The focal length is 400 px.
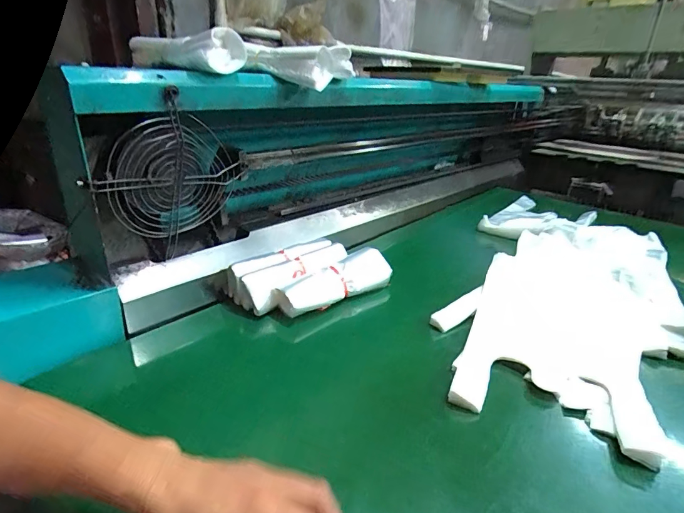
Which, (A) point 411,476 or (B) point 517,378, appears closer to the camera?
(A) point 411,476

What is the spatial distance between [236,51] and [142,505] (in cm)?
50.4

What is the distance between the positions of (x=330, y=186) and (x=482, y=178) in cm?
56.6

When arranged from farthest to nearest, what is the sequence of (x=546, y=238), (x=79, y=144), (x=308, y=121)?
(x=546, y=238) → (x=308, y=121) → (x=79, y=144)

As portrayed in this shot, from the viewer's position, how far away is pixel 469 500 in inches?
14.19

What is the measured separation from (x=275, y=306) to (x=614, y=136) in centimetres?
177.0

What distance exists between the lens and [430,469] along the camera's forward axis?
394mm

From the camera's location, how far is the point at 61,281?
0.520 meters

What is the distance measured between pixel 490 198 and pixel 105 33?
1283 mm

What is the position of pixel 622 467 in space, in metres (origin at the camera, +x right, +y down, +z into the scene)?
(0.276, 0.208, 0.395)

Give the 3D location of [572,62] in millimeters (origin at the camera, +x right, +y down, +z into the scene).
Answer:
(889, -746, 1544)

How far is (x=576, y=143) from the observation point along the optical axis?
4.878 feet

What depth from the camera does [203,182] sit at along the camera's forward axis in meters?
0.561

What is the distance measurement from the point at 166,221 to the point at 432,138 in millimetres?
689

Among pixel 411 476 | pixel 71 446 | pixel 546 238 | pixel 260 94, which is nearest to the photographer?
pixel 71 446

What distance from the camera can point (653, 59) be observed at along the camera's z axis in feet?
3.862

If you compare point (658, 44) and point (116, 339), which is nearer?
point (116, 339)

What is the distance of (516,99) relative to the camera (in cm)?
121.8

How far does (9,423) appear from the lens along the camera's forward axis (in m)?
0.282

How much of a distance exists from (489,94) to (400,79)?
1.346 ft

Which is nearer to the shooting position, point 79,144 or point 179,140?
point 79,144

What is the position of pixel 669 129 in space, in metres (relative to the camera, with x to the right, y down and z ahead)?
(1.274, -0.493, 1.558)

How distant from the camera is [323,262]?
673 mm
